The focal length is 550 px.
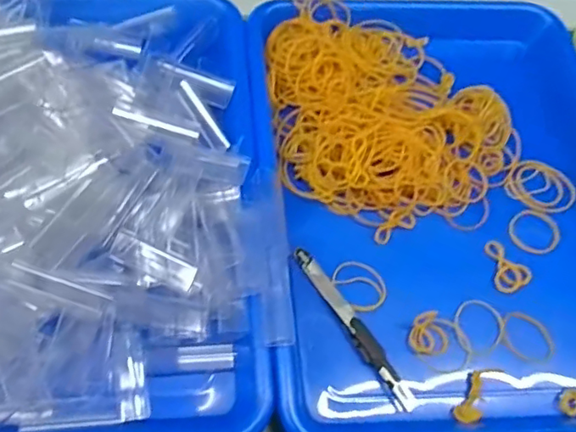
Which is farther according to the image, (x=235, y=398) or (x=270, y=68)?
(x=270, y=68)

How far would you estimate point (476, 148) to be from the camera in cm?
41.2

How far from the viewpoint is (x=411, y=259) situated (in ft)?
1.261

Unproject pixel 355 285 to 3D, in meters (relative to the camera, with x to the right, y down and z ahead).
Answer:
(0.042, 0.046, 0.361)

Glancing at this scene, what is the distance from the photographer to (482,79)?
0.473 m

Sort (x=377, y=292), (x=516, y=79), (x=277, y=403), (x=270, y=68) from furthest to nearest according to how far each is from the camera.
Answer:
1. (x=516, y=79)
2. (x=270, y=68)
3. (x=377, y=292)
4. (x=277, y=403)

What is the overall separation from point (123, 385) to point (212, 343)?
58 mm

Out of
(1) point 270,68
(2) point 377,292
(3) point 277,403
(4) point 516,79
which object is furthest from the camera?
(4) point 516,79

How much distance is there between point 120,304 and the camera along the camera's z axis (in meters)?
0.308

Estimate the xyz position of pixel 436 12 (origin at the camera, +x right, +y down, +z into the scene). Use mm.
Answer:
(111, -156, 460)

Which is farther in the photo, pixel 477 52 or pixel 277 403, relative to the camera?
pixel 477 52

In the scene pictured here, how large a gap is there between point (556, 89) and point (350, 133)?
0.174 metres

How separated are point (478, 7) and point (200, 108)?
0.239 meters

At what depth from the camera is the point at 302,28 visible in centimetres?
43.3

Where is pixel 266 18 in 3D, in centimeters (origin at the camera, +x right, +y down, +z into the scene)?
(-1.9, -14.8, 42.8)

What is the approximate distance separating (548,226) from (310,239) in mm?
166

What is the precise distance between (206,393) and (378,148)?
197mm

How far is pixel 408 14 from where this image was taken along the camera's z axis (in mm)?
459

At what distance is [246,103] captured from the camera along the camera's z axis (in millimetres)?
386

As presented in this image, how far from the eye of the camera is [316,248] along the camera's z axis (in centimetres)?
37.7

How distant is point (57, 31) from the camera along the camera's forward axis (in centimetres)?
38.2

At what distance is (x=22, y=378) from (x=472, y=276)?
0.290 m

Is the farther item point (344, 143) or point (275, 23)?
point (275, 23)
